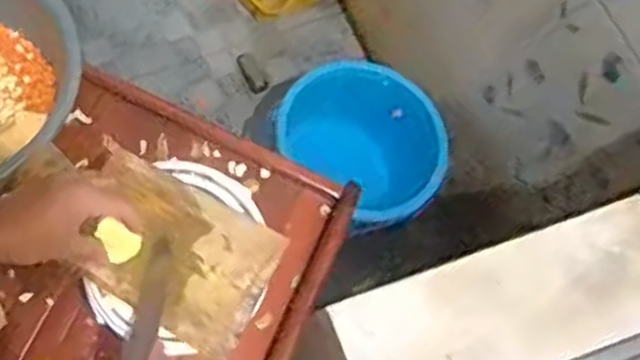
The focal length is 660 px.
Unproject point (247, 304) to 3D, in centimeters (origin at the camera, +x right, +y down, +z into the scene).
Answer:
(-7.1, 11.3, 61.8)

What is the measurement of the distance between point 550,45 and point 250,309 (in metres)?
0.66

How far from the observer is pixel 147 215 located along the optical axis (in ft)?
1.98

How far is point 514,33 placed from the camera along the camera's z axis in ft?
3.67

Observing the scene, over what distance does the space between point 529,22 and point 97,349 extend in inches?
30.82

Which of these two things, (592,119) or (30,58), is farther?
(592,119)

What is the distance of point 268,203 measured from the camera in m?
0.87

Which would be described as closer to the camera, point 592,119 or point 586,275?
point 586,275

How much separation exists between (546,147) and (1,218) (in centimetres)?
87.6

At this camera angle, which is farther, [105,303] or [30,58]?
[30,58]

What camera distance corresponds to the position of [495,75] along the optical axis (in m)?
1.21

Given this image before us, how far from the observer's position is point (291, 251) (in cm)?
85.9

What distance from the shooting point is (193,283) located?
0.61 metres

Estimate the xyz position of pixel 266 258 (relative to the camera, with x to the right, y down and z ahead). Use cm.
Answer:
(-5.5, 7.3, 63.5)

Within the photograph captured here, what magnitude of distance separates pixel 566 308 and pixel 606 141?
0.30m

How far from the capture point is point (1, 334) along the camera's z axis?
0.73 meters

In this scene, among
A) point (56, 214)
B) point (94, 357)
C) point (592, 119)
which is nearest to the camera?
point (56, 214)

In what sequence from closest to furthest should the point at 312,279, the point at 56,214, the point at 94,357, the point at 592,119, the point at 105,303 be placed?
the point at 56,214 < the point at 105,303 < the point at 94,357 < the point at 312,279 < the point at 592,119

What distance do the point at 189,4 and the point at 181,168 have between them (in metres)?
1.04

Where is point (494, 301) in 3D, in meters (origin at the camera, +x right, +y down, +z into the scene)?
(0.174, 0.127, 0.806)

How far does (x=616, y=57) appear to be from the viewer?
97.8 centimetres

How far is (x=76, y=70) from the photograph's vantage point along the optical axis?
71.4cm

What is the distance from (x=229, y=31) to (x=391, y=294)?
959mm
